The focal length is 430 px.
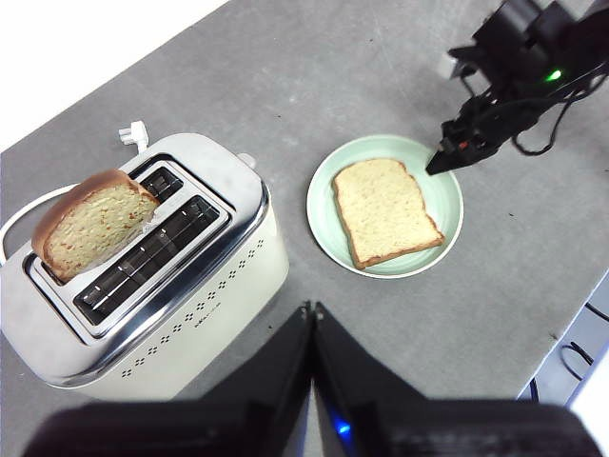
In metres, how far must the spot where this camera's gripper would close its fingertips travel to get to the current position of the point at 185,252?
0.270

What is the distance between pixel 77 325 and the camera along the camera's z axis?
357mm

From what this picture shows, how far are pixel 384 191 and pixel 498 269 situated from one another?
176 mm

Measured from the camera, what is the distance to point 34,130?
2.319 ft

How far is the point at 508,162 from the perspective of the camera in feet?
2.005

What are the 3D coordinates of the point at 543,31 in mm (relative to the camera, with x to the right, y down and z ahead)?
(215, -182, 401)

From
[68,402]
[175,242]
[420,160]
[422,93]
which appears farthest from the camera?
[422,93]

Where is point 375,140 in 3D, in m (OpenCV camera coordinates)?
(0.093, -0.130, 0.632)

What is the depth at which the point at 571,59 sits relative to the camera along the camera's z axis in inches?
15.70

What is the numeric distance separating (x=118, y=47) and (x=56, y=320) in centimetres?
54.6

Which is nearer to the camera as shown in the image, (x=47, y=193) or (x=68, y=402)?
(x=68, y=402)

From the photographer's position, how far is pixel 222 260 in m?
0.377

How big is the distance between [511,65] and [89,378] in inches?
18.81

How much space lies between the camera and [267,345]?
10.2 centimetres

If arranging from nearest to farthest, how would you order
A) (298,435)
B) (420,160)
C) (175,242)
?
(298,435) < (175,242) < (420,160)

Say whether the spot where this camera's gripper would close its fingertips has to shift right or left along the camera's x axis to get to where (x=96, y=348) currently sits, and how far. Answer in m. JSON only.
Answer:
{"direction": "left", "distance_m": 0.171}

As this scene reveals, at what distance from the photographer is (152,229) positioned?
0.401 metres

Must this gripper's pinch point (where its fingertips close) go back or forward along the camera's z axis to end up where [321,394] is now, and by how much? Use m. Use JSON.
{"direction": "back", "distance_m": 0.026}

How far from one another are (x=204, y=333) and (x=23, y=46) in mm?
517

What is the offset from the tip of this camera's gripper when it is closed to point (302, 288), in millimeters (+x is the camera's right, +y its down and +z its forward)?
(-12, 49, 414)

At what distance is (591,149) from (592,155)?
12 mm

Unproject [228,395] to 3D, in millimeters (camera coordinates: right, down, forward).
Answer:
(-15, 31, 80)

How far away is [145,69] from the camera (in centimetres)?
75.6

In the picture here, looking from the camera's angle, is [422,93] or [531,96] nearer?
[531,96]

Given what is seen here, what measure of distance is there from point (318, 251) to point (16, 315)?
331 millimetres

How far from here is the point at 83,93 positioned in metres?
0.737

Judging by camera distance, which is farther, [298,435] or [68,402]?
[68,402]
